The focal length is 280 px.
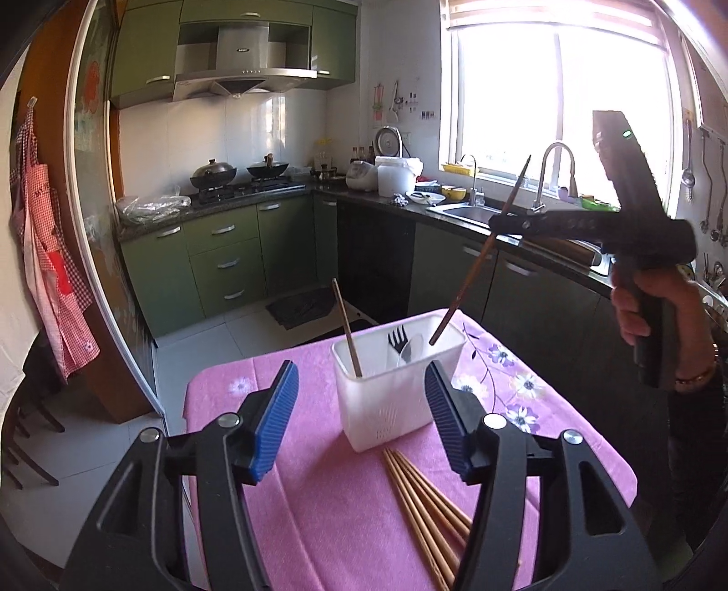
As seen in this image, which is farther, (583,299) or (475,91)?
(475,91)

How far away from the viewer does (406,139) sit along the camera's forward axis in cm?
165.5

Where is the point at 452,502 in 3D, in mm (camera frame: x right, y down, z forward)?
(111, 247, 259)

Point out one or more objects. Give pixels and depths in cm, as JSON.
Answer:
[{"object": "pink table", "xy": [318, 500], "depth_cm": 27.0}, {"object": "spoon", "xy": [409, 350], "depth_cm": 33.7}, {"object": "white holder", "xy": [391, 400], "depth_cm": 28.7}]

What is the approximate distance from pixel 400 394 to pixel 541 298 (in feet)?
2.550

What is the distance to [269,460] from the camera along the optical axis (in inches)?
3.02

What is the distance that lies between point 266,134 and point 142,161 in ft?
3.271

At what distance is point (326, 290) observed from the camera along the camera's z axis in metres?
2.082

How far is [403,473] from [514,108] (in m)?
1.751

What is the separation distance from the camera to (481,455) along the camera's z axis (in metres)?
0.066

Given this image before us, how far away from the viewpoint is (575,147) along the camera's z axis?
95.7cm

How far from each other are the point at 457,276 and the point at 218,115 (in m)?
1.951

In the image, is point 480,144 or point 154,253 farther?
point 480,144

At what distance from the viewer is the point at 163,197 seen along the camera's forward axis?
1284 mm

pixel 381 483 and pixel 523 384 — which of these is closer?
pixel 381 483

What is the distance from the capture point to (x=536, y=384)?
1.370 ft

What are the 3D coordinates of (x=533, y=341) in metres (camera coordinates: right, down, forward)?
(0.631, 0.155, 0.871)

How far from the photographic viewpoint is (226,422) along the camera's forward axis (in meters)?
0.074
